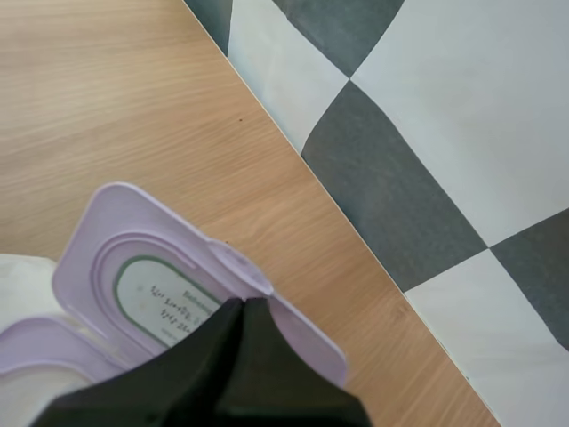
Give the pixel coordinates of the lid. It may not be in the frame, in which case answer "null". (152, 285)
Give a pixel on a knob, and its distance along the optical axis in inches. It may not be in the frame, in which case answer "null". null
Work out how far the surface at (494, 216) is from the camera's viewpoint. (Unit: inches) about 8.2 inches
If I'm looking through this camera, how far away is the surface at (366, 261)? (Unit: inches) about 11.5 inches
